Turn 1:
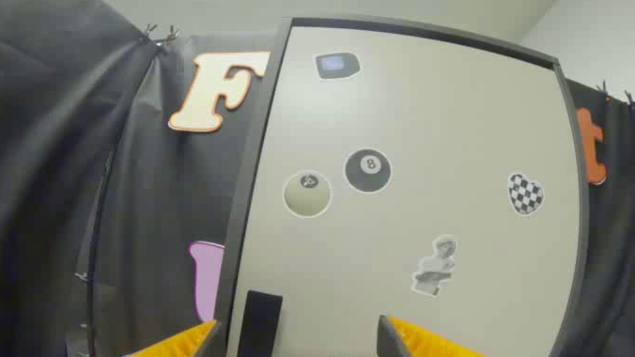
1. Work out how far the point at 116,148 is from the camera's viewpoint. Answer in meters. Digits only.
0.78
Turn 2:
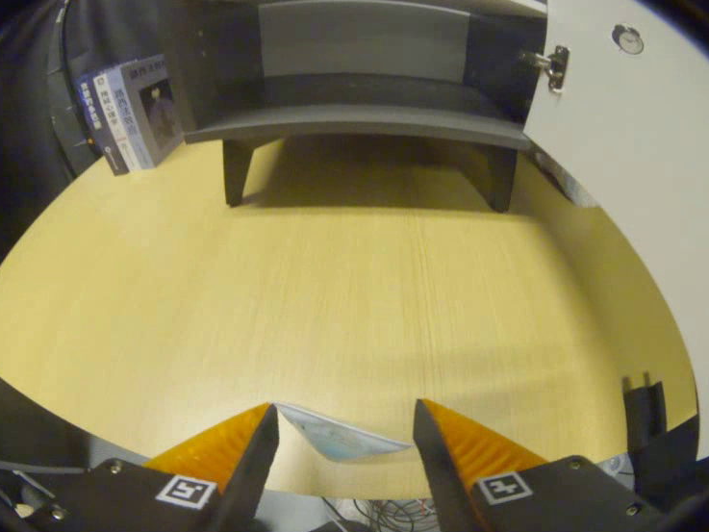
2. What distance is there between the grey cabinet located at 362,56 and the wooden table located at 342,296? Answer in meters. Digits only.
0.46
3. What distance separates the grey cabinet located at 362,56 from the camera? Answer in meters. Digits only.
0.42
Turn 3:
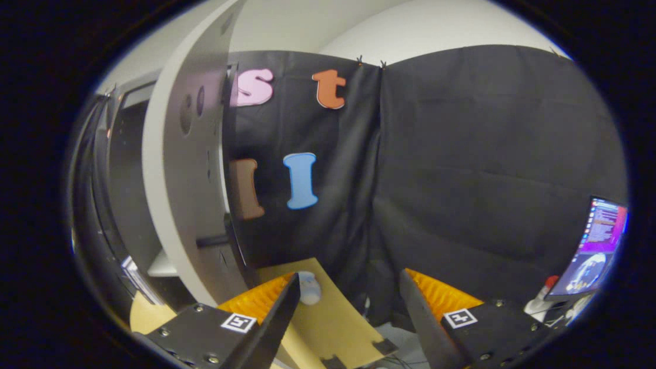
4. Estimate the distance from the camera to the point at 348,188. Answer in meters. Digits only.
0.94
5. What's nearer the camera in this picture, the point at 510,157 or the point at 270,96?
point at 510,157
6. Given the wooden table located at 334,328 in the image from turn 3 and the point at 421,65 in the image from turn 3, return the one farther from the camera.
point at 421,65 in the image from turn 3
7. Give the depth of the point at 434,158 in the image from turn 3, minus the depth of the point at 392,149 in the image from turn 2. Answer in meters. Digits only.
0.20
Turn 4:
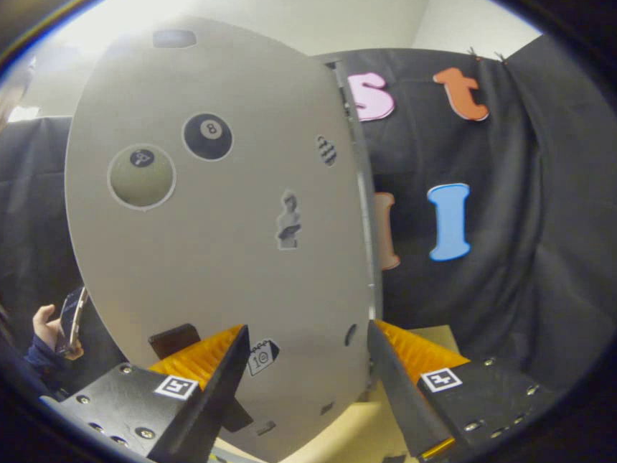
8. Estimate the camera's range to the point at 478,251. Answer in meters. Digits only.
0.67
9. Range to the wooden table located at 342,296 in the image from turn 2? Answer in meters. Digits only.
0.27
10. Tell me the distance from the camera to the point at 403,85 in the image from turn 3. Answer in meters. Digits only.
0.72
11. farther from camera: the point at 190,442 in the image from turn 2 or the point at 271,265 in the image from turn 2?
point at 271,265 in the image from turn 2
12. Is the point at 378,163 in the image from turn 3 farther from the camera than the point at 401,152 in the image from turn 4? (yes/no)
Yes
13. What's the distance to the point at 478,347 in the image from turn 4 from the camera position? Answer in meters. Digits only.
0.77
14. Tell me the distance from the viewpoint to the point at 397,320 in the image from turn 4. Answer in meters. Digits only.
0.89
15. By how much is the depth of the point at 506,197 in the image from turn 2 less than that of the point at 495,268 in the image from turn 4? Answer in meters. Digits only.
0.31
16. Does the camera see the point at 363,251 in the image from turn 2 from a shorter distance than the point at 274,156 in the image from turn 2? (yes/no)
Yes
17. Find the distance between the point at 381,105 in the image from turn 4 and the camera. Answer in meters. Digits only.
0.63
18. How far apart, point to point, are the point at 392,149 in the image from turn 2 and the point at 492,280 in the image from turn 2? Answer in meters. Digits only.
0.29
